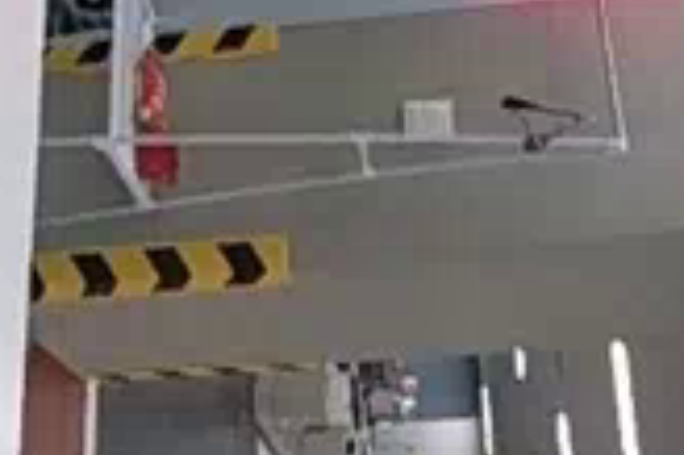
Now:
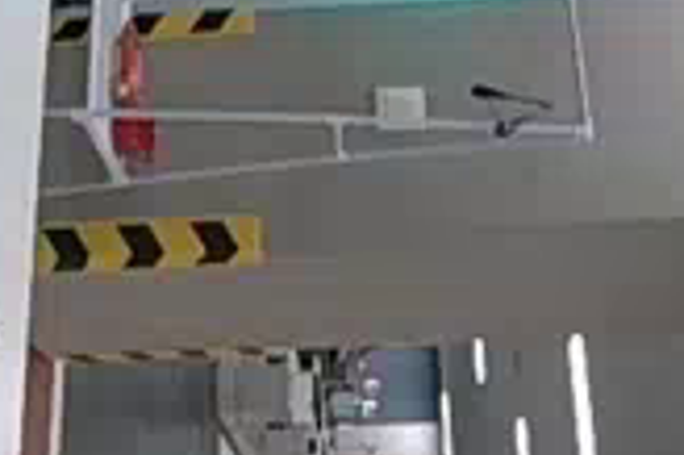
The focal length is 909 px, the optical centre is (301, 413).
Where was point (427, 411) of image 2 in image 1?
[467, 406]
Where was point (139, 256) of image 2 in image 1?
[167, 280]
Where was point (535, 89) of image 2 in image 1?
[568, 100]
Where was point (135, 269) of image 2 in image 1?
[163, 292]
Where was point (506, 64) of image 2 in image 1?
[537, 74]
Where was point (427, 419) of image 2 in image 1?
[467, 415]
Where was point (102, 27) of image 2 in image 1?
[123, 51]
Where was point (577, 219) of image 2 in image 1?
[612, 230]
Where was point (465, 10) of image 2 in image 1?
[492, 18]
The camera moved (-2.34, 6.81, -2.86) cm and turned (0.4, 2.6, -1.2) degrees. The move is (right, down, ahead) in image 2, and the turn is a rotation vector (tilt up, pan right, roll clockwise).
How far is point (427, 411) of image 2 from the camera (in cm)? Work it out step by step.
In image 1: (467, 406)
Lens distortion: small
Corrected for the turn = (467, 406) rotated by (-0.4, -2.6, 1.2) degrees = (425, 415)
Disparity in y = 415 - 411 = 4 px, too small to triangulate
Estimated depth ~ 1392.2 cm
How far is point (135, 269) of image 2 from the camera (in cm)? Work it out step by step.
In image 1: (163, 292)
Lens distortion: small
Corrected for the turn = (163, 292) rotated by (-0.4, -2.6, 1.2) degrees = (123, 294)
Disparity in y = 294 - 269 = 25 px
Pixels from centre = 294 - 413 = -119 px
Depth = (focal length * move down - pixels from centre * move ahead) / disparity = (909 * 6.81 - (-119) * (-2.86)) / 25 = (6190.29 - 340.34) / 25 = 5849.95 / 25 = 234.0 cm
